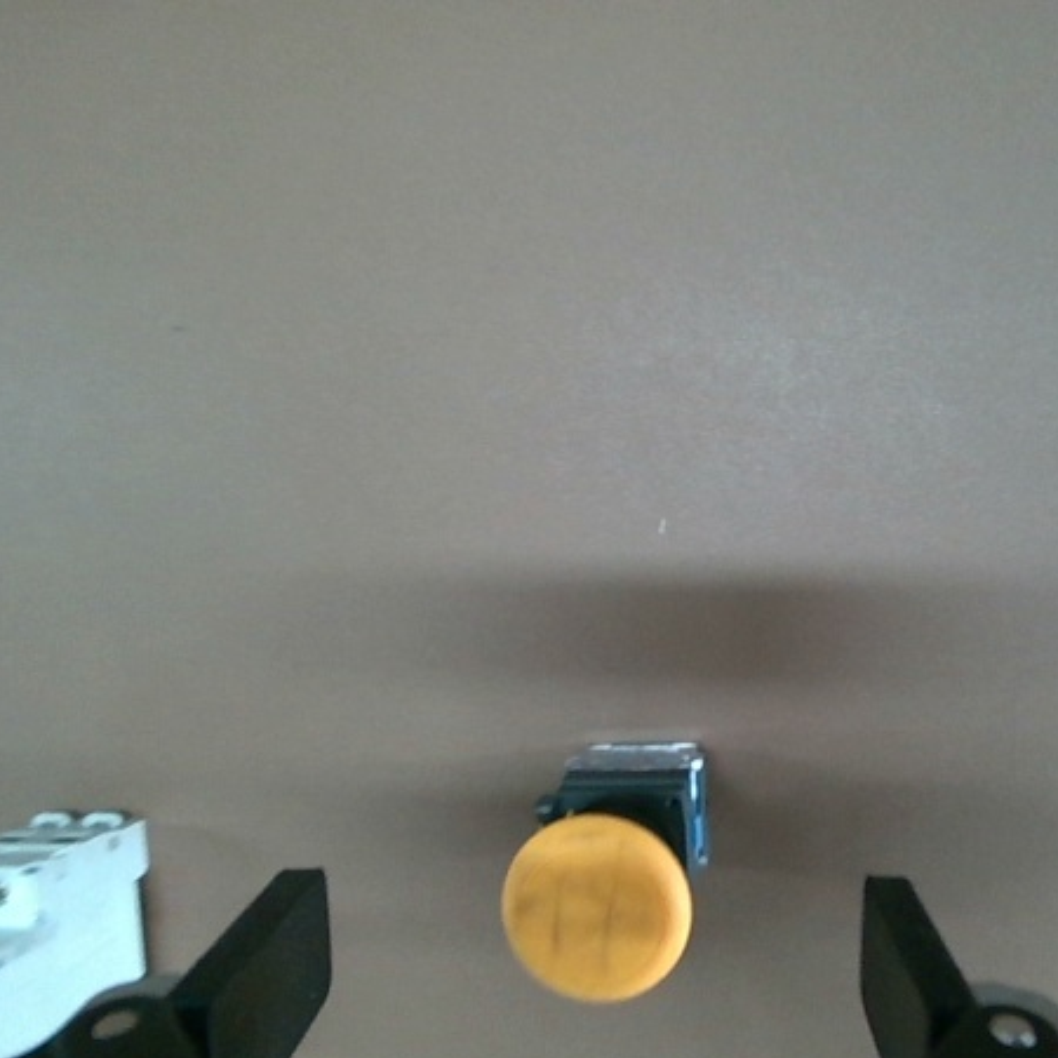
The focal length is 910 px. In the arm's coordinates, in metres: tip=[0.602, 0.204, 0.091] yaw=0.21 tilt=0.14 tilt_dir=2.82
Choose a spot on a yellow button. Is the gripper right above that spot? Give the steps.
Yellow button: at (598, 911)
Where the gripper would land: (623, 856)
Error right in the image ≈ -0.005 m
Error up in the image ≈ -0.011 m
Image right, in the arm's axes = (cos(yaw), sin(yaw)) = (cos(0.21), sin(0.21)) = (0.978, 0.208)
Image up, in the arm's axes = (-sin(yaw), cos(yaw)) = (-0.208, 0.978)
Move = error right * image right + error up * image up = -0.005 * (0.978, 0.208) + (-0.011) * (-0.208, 0.978) = (-0.003, -0.012) m
Goal = tip + move = (0.602, 0.204) + (-0.003, -0.012) = (0.599, 0.192) m
Length of the move = sqrt((-0.003)^2 + (-0.012)^2) = 0.012 m
Lined up (within 0.02 m)? 0.012 < 0.02, so yes
